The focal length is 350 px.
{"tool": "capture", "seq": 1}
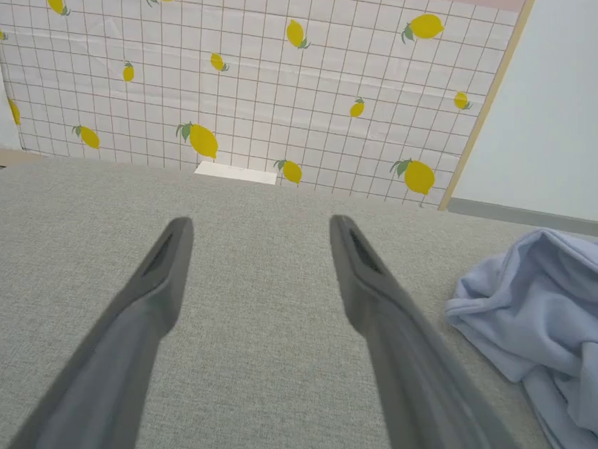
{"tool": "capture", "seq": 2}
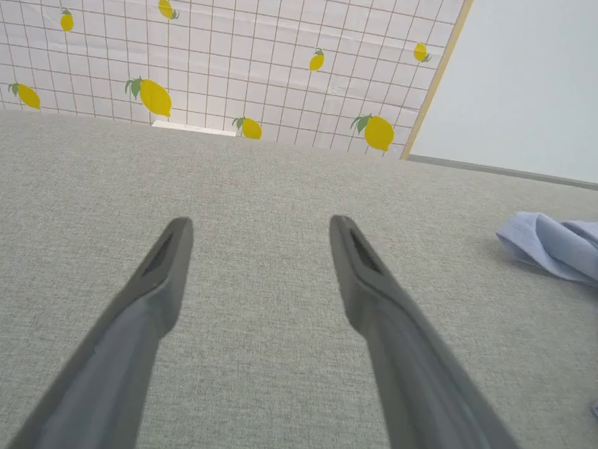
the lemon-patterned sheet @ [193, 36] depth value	73.6cm.
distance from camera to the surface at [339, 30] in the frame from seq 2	76.0cm.
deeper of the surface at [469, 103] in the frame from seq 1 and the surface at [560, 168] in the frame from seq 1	The surface at [560, 168] in the frame from seq 1.
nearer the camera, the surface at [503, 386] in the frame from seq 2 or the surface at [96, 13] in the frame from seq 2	The surface at [503, 386] in the frame from seq 2.
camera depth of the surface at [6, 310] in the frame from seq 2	16.7cm.
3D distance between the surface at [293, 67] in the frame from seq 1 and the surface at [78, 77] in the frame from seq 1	54.8cm.
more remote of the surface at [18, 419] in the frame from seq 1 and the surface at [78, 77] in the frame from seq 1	The surface at [78, 77] in the frame from seq 1.
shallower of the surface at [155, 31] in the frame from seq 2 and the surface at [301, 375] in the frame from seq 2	The surface at [301, 375] in the frame from seq 2.
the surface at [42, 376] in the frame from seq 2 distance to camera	15.0cm.
